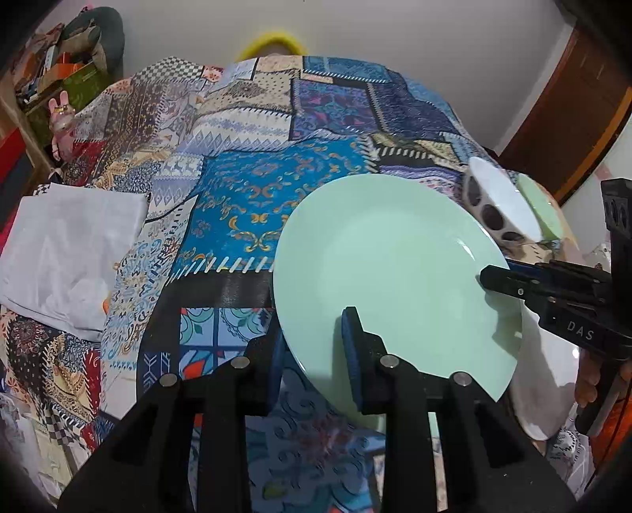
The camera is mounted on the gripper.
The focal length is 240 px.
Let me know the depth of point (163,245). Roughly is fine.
Roughly 24 centimeters.

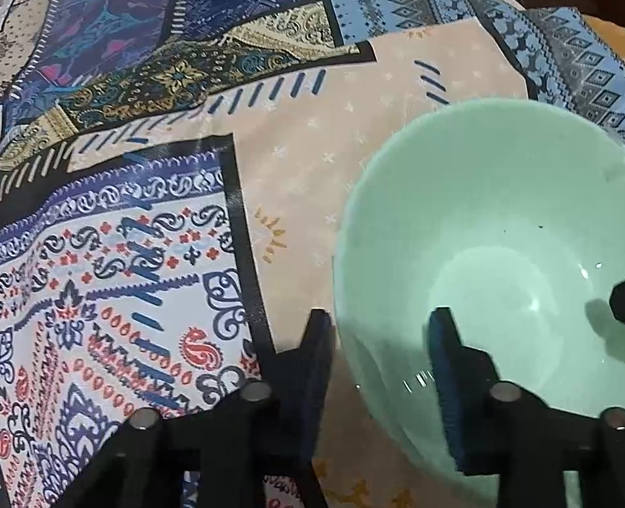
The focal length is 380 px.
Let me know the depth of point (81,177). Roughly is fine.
Roughly 15 centimeters.

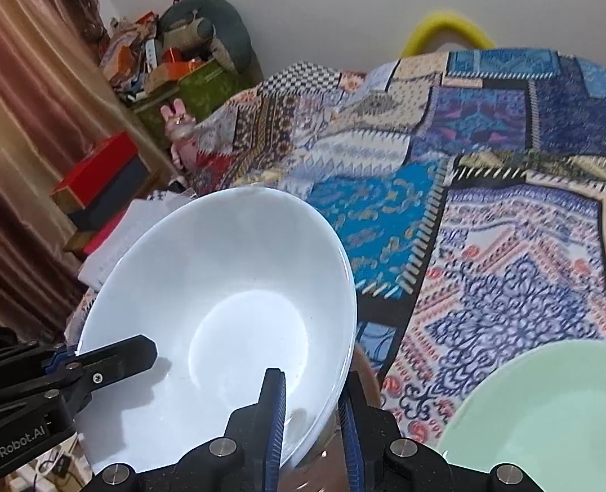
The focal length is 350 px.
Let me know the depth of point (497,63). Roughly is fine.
Roughly 59 centimeters.

